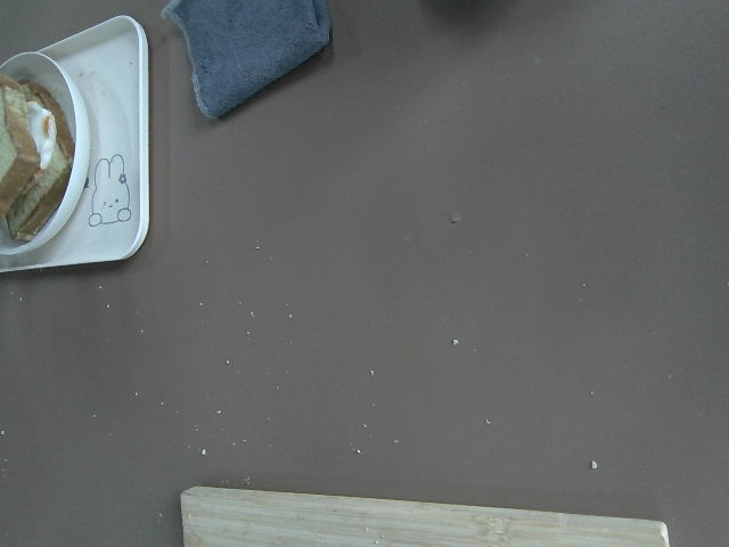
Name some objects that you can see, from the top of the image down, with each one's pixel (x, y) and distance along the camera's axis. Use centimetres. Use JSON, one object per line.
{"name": "blue cloth", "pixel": [236, 48], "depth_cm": 40.7}
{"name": "white tray", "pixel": [107, 60], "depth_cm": 49.9}
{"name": "white bowl", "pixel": [38, 67], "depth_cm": 53.2}
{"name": "sandwich", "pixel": [41, 195], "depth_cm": 50.3}
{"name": "wooden cutting board", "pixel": [211, 516], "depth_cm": 39.1}

